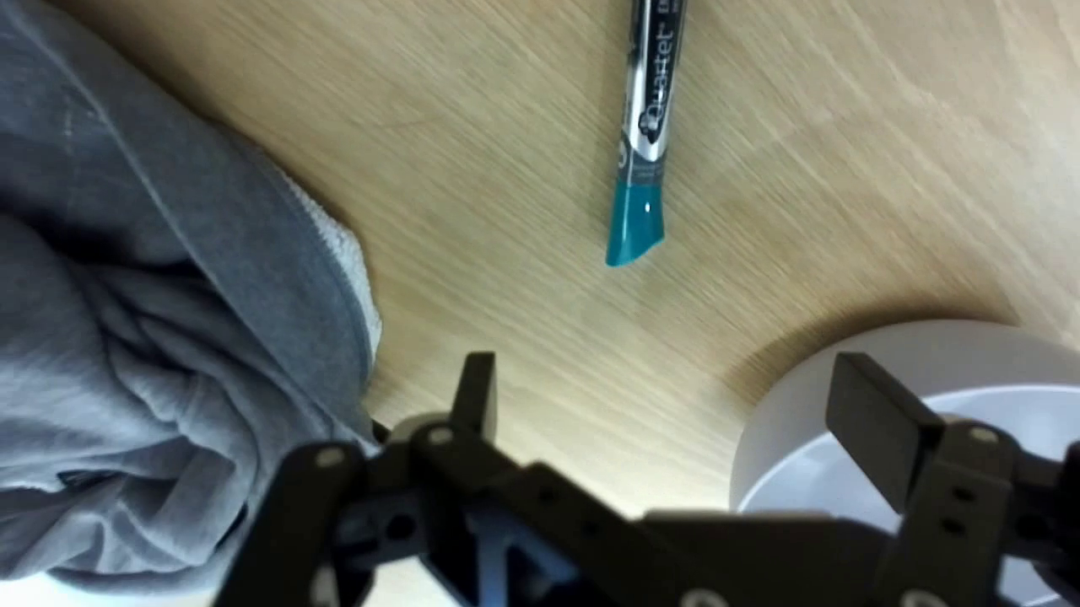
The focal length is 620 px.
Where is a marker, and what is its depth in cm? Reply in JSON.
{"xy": [648, 126], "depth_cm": 19.8}
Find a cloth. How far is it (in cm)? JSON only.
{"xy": [168, 337], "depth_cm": 22.1}
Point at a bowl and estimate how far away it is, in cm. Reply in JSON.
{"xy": [780, 412], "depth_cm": 24.8}
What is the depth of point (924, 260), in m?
0.245
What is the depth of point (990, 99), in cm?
20.3
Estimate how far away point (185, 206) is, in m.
0.195
